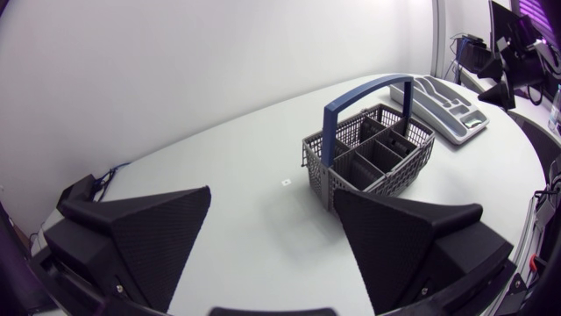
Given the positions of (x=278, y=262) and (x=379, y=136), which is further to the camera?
(x=379, y=136)

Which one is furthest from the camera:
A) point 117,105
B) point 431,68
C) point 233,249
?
point 431,68

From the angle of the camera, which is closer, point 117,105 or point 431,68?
point 117,105

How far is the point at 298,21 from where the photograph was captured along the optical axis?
2.036 ft

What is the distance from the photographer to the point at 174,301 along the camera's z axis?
23.6 centimetres

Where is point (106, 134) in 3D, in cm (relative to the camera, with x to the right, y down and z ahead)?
(-61.4, -3.1, 54.7)

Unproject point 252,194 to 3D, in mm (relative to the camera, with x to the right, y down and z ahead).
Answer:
(-44, 110, 418)

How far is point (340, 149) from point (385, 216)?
0.943ft

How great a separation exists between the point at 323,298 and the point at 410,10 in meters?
1.326

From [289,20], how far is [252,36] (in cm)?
15.1

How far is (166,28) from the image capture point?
47.7 centimetres

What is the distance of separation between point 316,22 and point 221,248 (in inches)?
30.43

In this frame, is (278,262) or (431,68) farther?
(431,68)

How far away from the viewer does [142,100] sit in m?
0.559

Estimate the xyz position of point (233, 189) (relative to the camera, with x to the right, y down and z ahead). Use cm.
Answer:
(-8.9, 10.5, 44.2)

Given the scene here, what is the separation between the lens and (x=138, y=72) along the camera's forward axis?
0.508 meters

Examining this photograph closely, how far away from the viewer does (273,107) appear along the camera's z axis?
28.52 inches

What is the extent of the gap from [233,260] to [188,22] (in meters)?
0.640

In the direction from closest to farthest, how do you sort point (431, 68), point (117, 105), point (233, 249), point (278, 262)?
point (278, 262) → point (233, 249) → point (117, 105) → point (431, 68)

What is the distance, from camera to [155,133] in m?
0.635

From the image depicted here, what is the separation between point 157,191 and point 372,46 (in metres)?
1.055

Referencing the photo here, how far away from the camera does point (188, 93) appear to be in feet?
2.020

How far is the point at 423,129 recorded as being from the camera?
299 mm
